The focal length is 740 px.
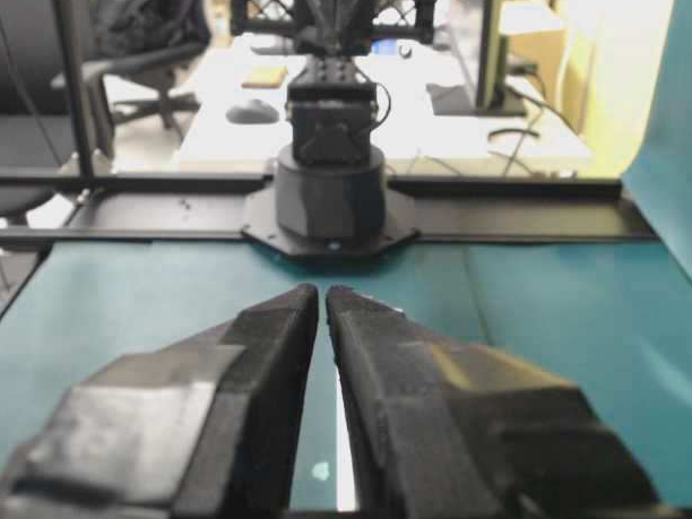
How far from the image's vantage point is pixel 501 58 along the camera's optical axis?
52.72 inches

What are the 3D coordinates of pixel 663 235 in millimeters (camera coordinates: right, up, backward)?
(346, 26, -815)

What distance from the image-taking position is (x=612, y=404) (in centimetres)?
58.5

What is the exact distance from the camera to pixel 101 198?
903 millimetres

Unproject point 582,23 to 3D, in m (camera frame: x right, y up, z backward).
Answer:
(0.723, 0.721, -2.296)

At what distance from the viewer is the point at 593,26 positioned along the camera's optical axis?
2.239 m

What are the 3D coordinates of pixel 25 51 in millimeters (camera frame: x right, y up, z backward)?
(-796, 517, -1860)

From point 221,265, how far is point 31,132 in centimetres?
131.1

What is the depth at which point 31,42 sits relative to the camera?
1.850 m

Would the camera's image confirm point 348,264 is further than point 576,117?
No

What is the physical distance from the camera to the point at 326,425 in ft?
1.860

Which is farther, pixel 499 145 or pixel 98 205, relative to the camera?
pixel 499 145

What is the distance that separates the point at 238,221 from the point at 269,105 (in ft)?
1.894

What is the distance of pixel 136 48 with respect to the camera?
2.349 m

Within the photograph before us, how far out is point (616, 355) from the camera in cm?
64.2

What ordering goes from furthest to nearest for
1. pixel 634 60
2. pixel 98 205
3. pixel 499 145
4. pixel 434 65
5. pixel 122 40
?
pixel 122 40 → pixel 634 60 → pixel 434 65 → pixel 499 145 → pixel 98 205

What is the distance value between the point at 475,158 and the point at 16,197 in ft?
3.159

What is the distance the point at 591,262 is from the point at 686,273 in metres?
0.093

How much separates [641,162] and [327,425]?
52.4 centimetres

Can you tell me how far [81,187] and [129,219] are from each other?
0.382 feet

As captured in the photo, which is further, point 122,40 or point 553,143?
point 122,40

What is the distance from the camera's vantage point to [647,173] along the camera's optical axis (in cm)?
85.1

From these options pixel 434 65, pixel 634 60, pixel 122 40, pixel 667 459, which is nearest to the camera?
pixel 667 459
